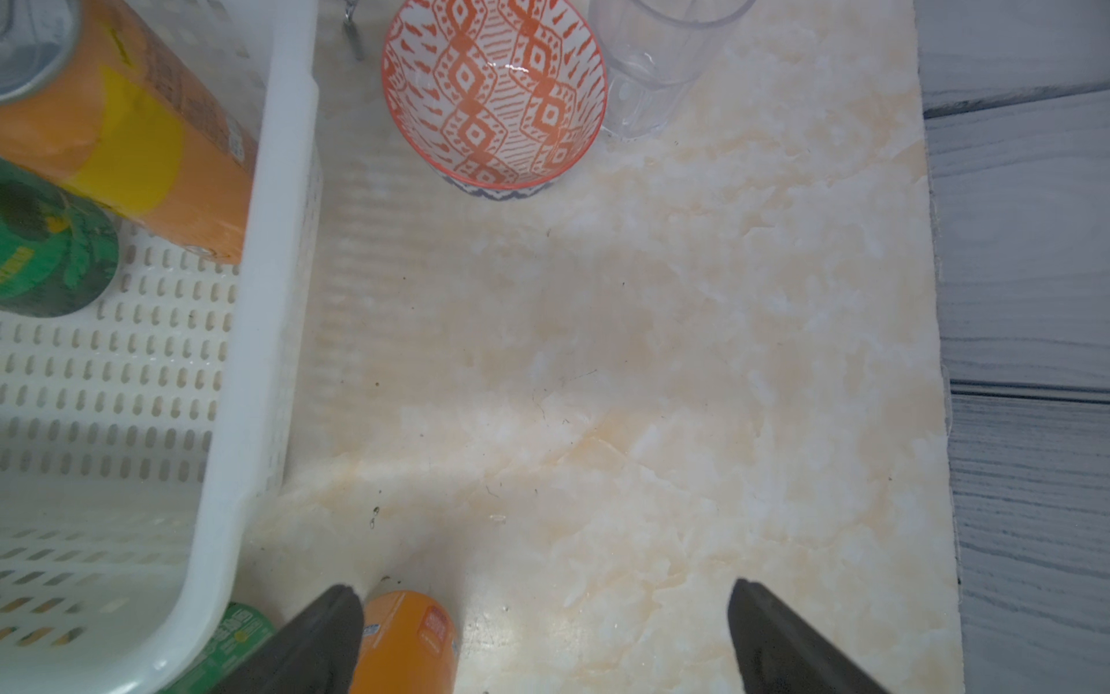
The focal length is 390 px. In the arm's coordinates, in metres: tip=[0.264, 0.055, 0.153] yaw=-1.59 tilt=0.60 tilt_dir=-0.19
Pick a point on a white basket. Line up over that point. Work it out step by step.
White basket: at (136, 473)
Going straight down, the gripper lands at: (523, 487)
Error right in the image ≈ -0.207 m
Error up in the image ≈ 0.010 m
Image right, in the arm's axes = (cos(yaw), sin(yaw)) = (cos(-1.59), sin(-1.59)) = (-0.019, -1.000)
Image up, in the arm's axes = (-sin(yaw), cos(yaw)) = (1.000, -0.019)
Move = error right × image right + error up × image up = -0.207 × (-0.019, -1.000) + 0.010 × (1.000, -0.019) = (0.014, 0.207) m
Target = tip + move = (0.264, 0.055) + (0.014, 0.207) = (0.278, 0.262) m
Distance to move = √(0.014² + 0.207²) = 0.207 m
Lined up before the move (within 0.02 m)? 0.207 ≥ 0.02, so no
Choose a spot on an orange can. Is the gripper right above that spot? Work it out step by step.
Orange can: at (113, 121)
Going straight down, the gripper lands at: (523, 487)
Error right in the image ≈ -0.140 m
Error up in the image ≈ 0.127 m
Image right, in the arm's axes = (cos(yaw), sin(yaw)) = (cos(-1.59), sin(-1.59)) = (-0.019, -1.000)
Image up, in the arm's axes = (-sin(yaw), cos(yaw)) = (1.000, -0.019)
Move = error right × image right + error up × image up = -0.140 × (-0.019, -1.000) + 0.127 × (1.000, -0.019) = (0.130, 0.138) m
Target = tip + move = (0.264, 0.055) + (0.130, 0.138) = (0.394, 0.193) m
Distance to move = √(0.130² + 0.138²) = 0.190 m
Lined up (within 0.02 m)? 0.190 ≥ 0.02, so no
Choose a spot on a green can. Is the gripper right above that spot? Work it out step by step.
Green can: at (244, 627)
Going straight down, the gripper lands at: (523, 487)
Error right in the image ≈ -0.139 m
Error up in the image ≈ -0.059 m
Image right, in the arm's axes = (cos(yaw), sin(yaw)) = (cos(-1.59), sin(-1.59)) = (-0.019, -1.000)
Image up, in the arm's axes = (-sin(yaw), cos(yaw)) = (1.000, -0.019)
Move = error right × image right + error up × image up = -0.139 × (-0.019, -1.000) + (-0.059) × (1.000, -0.019) = (-0.056, 0.140) m
Target = tip + move = (0.264, 0.055) + (-0.056, 0.140) = (0.208, 0.195) m
Distance to move = √((-0.056)² + 0.140²) = 0.151 m
Lined up (within 0.02 m)? 0.151 ≥ 0.02, so no
